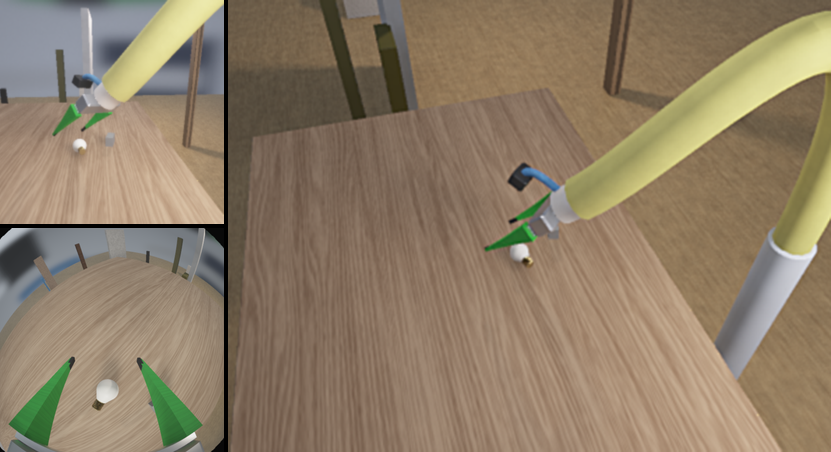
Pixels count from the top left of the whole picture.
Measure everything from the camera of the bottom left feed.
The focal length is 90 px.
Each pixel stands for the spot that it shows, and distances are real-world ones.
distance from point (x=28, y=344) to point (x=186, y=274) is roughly 1.579 m
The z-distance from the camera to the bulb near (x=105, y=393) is 0.116 m.
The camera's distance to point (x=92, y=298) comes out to 0.260 m.
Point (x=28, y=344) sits 0.222 m from the camera.
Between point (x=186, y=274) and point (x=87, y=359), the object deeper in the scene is point (x=186, y=274).
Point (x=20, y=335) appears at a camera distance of 0.252 m.
